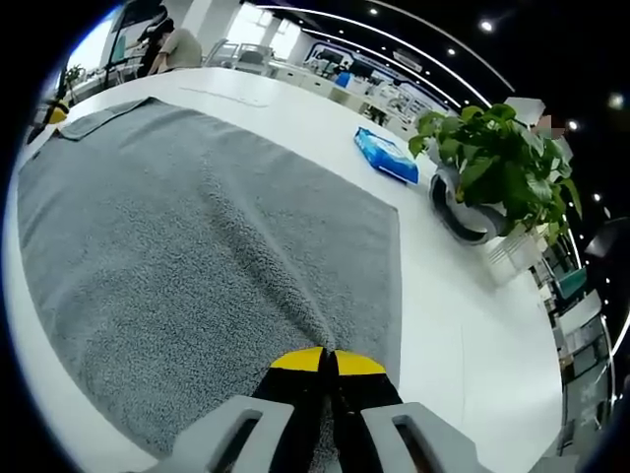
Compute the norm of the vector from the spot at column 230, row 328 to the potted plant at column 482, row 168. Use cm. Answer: 35.3cm
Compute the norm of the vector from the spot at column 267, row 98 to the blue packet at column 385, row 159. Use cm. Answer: 37.2cm
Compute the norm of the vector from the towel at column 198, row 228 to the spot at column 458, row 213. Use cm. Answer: 40.4cm
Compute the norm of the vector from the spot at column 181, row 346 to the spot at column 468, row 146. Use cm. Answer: 43.3cm
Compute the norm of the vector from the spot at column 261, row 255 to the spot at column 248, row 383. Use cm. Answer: 8.2cm
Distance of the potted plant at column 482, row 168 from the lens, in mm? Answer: 223mm
